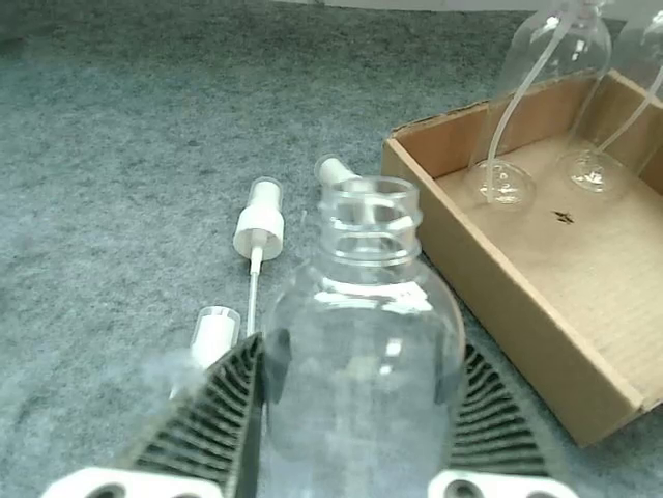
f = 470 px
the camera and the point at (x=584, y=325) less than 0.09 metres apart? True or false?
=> false
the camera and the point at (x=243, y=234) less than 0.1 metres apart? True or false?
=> false
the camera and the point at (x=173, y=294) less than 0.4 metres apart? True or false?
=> true
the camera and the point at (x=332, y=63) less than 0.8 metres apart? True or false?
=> true
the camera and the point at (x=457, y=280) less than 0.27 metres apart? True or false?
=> true
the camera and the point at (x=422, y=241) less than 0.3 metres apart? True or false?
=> true
